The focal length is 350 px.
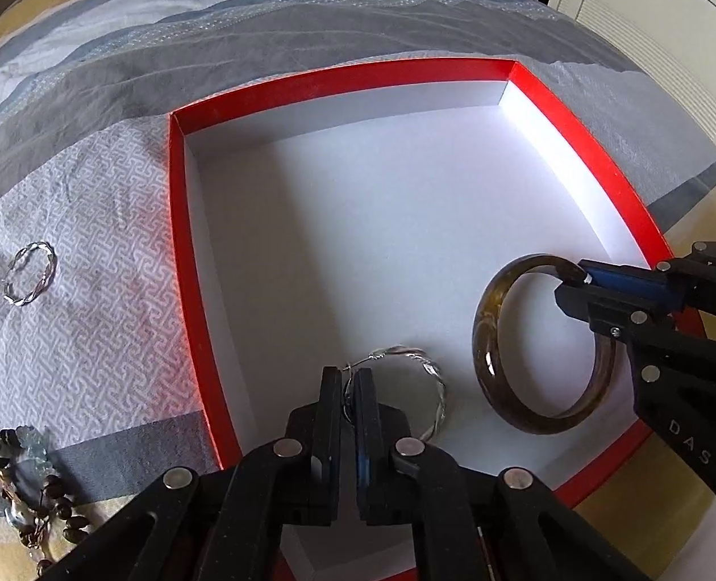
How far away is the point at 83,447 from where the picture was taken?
0.092 meters

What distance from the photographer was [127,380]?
108 mm

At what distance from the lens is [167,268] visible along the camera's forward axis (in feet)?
0.432

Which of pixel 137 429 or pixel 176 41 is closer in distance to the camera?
pixel 137 429

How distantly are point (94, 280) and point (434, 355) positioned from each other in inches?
5.88

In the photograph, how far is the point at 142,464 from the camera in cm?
9.4

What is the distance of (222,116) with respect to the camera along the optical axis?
0.471 feet

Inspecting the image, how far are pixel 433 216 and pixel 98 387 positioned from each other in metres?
0.161

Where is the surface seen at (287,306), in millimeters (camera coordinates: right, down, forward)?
(-27, 6, 132)

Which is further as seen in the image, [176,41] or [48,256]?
[176,41]

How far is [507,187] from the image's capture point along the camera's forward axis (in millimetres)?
170

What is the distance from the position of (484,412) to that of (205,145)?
173 mm

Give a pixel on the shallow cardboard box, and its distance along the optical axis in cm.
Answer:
(182, 242), 10.6 cm

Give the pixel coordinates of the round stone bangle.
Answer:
(493, 350)

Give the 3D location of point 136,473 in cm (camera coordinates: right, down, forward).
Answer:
(-7.7, 6.5, 9.2)

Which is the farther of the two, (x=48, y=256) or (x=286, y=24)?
(x=286, y=24)

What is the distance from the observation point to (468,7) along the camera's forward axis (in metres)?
0.317

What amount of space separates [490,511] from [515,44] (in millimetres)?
393

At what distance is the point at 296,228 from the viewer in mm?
148
